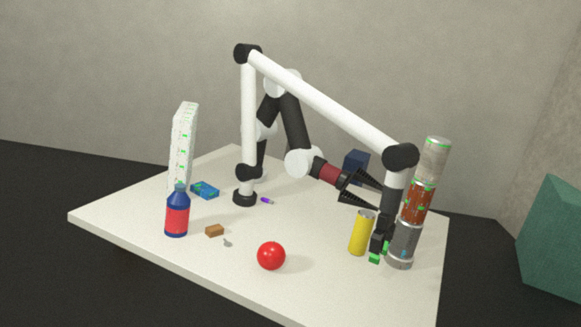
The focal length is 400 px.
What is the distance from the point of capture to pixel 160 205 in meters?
1.237

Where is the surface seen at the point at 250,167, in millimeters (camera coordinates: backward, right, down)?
(-1289, -127, 11)

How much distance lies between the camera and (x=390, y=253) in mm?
1167

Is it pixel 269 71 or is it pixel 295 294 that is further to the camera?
pixel 269 71

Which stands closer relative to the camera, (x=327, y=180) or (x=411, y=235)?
(x=411, y=235)

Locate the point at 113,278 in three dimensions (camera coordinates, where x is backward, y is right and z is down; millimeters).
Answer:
(-2210, -968, 625)

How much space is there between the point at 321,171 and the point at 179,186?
18.22 inches

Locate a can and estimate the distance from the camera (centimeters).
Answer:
[417, 202], 108.9 centimeters

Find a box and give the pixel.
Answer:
(182,145)

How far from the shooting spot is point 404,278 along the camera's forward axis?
1.127m

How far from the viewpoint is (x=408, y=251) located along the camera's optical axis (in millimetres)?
1137

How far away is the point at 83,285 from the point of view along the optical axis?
2119 mm

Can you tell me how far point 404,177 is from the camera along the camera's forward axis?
92.7 cm

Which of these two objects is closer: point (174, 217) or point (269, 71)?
point (174, 217)

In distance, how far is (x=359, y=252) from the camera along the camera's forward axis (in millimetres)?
1173

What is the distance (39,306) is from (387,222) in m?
1.823

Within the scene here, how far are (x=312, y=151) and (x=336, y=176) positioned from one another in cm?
12.0

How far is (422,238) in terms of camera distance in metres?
1.363

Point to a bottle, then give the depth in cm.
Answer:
(177, 212), 106.5 cm

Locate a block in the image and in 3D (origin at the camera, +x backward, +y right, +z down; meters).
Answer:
(214, 230), at (-1.126, -0.212, 0.187)

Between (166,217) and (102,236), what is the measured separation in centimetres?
17.6
